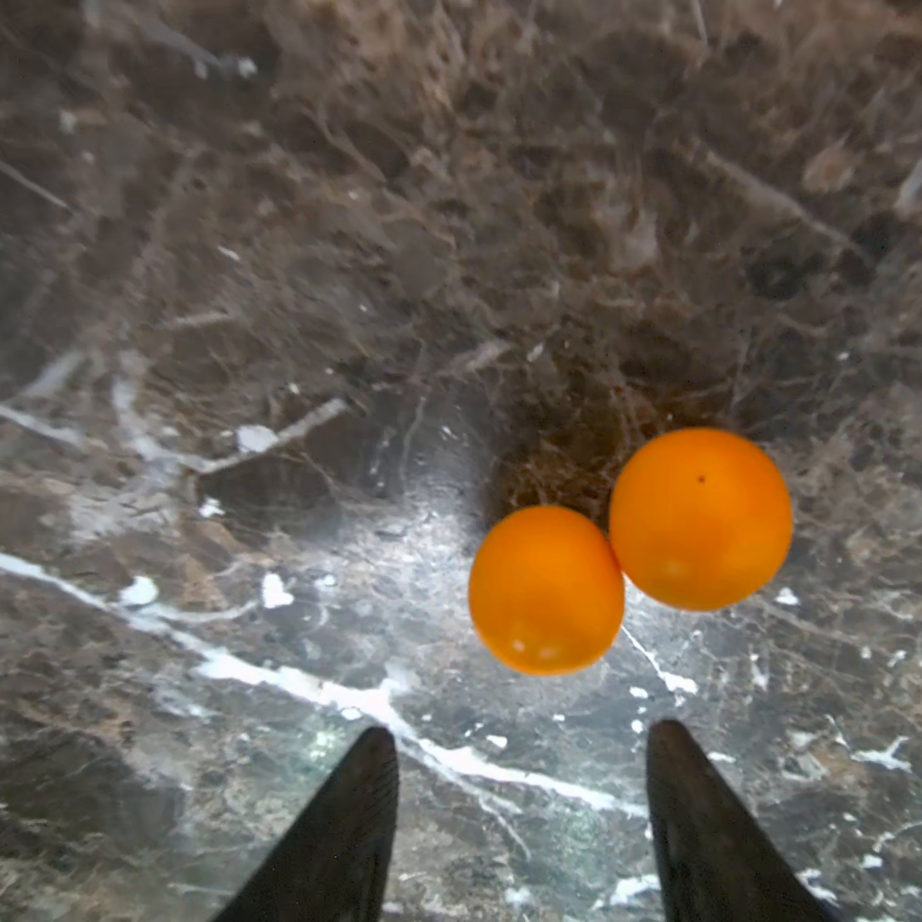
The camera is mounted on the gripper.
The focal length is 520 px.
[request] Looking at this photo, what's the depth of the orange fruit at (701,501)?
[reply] Looks like 9 cm.
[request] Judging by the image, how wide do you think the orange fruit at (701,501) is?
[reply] My estimate is 3 cm.
